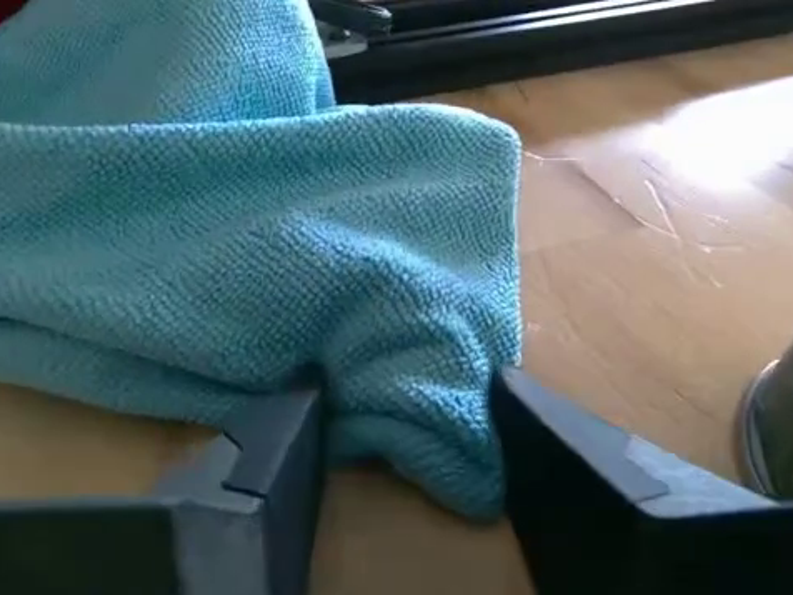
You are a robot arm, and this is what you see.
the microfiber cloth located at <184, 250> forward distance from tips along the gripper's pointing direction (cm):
1.0
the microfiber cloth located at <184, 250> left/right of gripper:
left
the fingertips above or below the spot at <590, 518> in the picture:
above
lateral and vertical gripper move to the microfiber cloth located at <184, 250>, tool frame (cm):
left: 4.8 and up: 2.7
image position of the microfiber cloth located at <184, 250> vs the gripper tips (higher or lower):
higher
